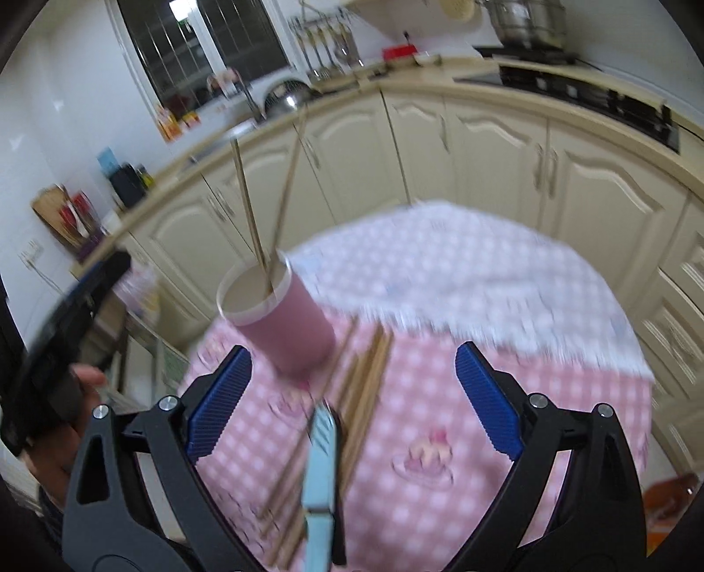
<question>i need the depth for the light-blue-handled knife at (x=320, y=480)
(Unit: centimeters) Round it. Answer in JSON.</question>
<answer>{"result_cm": 18}</answer>
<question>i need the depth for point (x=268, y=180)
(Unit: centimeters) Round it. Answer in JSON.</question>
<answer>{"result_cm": 108}</answer>
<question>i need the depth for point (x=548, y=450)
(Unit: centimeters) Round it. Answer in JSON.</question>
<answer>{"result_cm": 5}</answer>
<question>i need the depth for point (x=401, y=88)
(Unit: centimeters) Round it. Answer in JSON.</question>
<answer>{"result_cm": 91}</answer>
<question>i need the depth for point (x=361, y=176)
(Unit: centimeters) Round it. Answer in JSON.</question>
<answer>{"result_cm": 127}</answer>
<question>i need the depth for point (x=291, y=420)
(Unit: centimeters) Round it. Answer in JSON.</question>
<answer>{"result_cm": 24}</answer>
